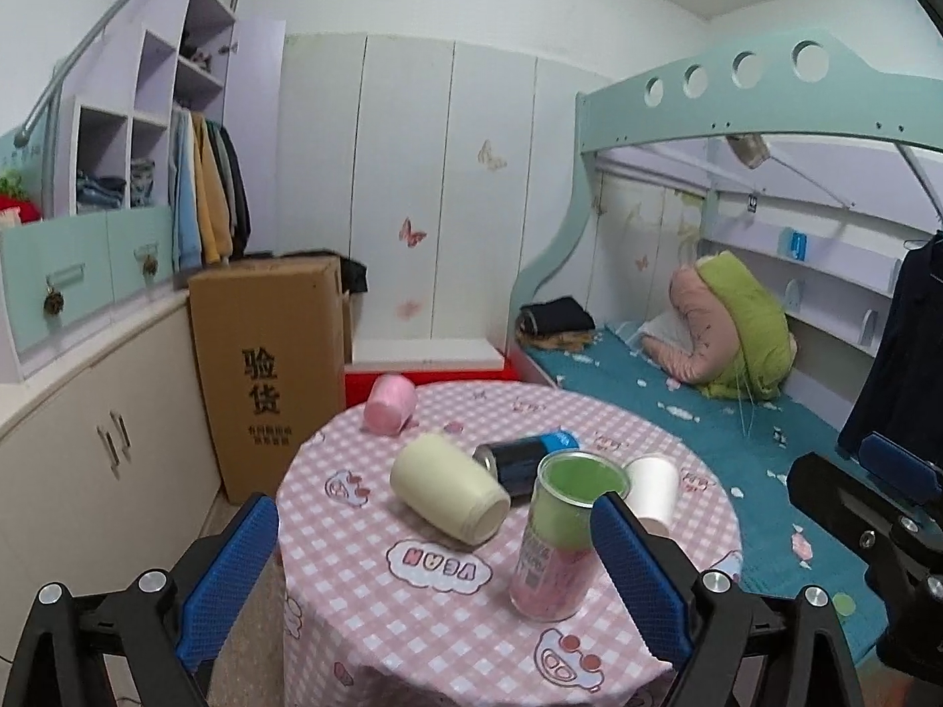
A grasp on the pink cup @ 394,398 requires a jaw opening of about 0.062 m.
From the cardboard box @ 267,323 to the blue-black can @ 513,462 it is 0.918 m.
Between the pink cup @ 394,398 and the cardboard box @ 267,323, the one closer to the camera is the pink cup.
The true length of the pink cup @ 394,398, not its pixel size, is 0.088 m.
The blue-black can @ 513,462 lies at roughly 0.410 m from the camera.
